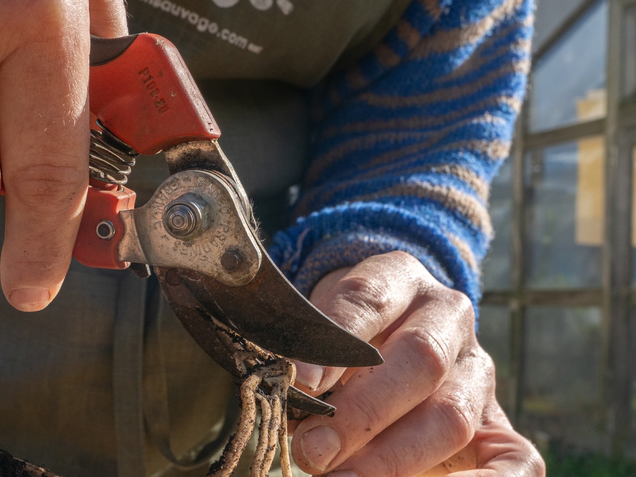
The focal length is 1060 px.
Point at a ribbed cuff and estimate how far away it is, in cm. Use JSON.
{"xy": [368, 241], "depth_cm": 38.0}
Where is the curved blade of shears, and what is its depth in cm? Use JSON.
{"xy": [256, 297], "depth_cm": 30.3}
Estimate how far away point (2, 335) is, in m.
0.430
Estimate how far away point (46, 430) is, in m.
0.439
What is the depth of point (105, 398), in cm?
43.4
